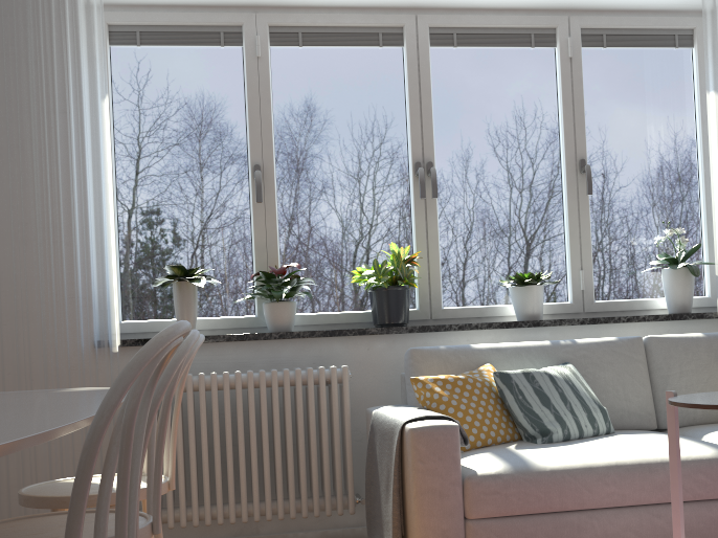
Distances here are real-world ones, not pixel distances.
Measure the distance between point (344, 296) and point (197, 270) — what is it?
722mm

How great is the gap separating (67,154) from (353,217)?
130 centimetres

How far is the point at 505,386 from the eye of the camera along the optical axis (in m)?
3.52

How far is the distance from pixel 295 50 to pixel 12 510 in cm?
239

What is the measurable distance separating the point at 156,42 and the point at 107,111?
0.54m

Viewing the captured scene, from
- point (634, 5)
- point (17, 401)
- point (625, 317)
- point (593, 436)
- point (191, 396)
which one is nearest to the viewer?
point (17, 401)

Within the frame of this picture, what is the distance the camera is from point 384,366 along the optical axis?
13.5ft

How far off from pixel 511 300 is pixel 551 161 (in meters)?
0.71

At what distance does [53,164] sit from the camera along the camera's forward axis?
12.8ft

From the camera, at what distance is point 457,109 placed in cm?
452

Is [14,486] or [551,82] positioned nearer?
[14,486]

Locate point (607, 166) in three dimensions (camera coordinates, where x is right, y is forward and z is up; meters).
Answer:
(1.23, 4.61, 0.50)

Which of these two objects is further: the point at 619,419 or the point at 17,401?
the point at 619,419

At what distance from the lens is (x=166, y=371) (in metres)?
1.85

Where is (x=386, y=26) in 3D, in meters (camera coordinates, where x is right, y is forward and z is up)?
(0.13, 4.48, 1.14)

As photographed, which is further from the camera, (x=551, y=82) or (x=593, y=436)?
(x=551, y=82)

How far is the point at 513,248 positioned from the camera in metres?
4.50

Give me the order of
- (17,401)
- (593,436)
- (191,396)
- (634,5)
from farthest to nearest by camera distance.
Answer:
(634,5) → (191,396) → (593,436) → (17,401)

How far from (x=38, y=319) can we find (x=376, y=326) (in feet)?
4.73

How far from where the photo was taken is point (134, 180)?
14.0 ft

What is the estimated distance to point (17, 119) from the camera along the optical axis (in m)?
3.91

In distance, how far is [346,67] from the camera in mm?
4455

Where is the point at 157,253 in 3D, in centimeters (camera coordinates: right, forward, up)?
(-92, 425, 7)
